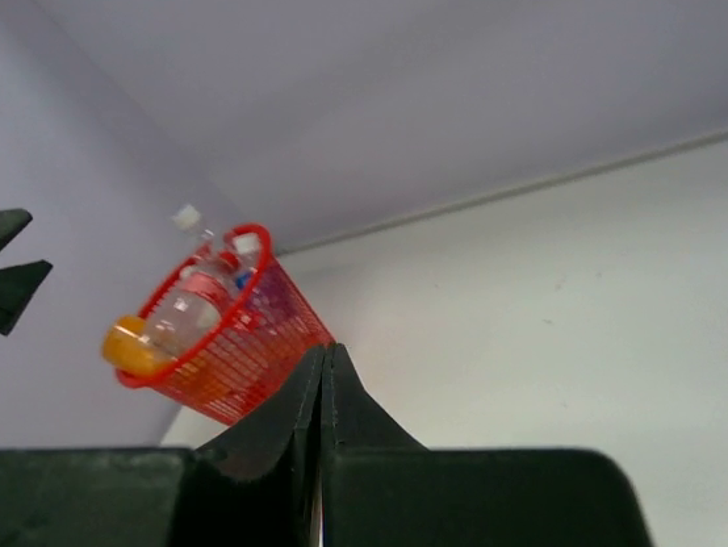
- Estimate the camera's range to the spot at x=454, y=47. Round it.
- 68 cm.
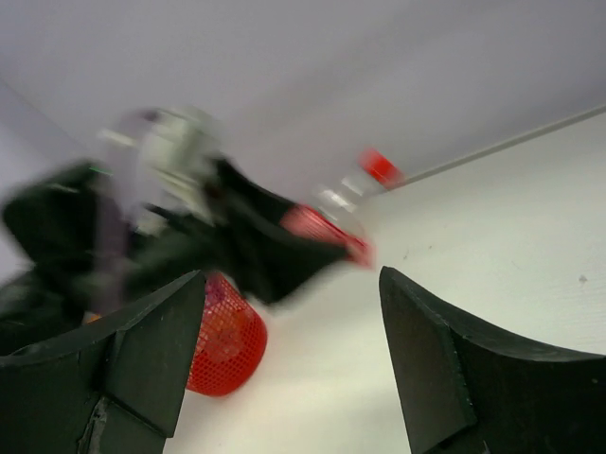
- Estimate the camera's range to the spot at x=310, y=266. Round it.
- 29 cm.
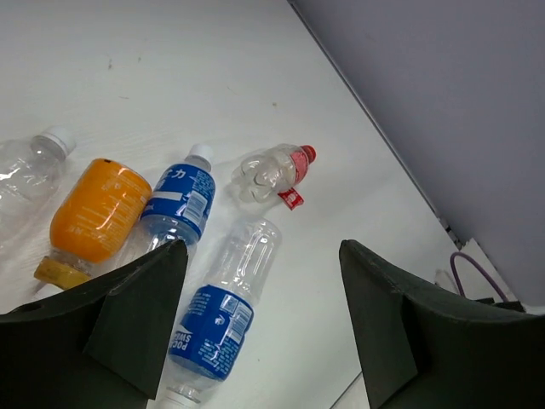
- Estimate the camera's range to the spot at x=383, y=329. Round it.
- 9 cm.
